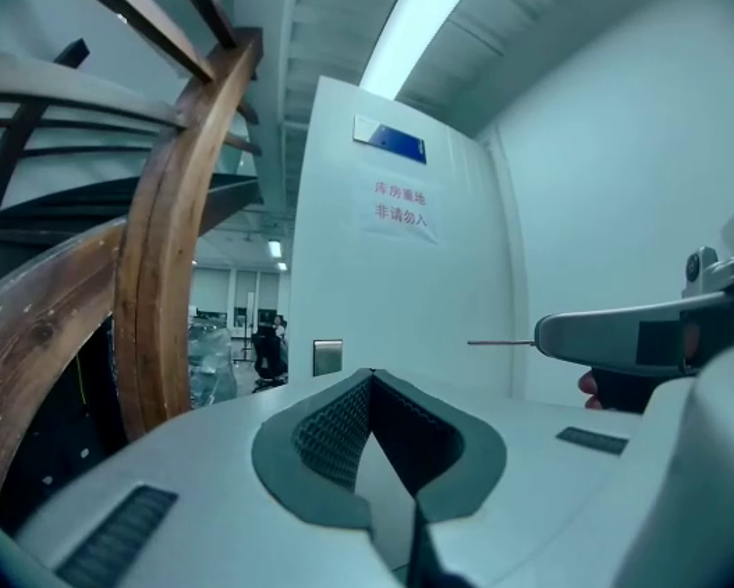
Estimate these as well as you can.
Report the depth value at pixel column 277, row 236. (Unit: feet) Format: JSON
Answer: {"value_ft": 10.3}
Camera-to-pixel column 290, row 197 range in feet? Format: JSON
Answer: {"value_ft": 7.6}
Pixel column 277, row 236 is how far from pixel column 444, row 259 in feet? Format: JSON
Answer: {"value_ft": 10.2}
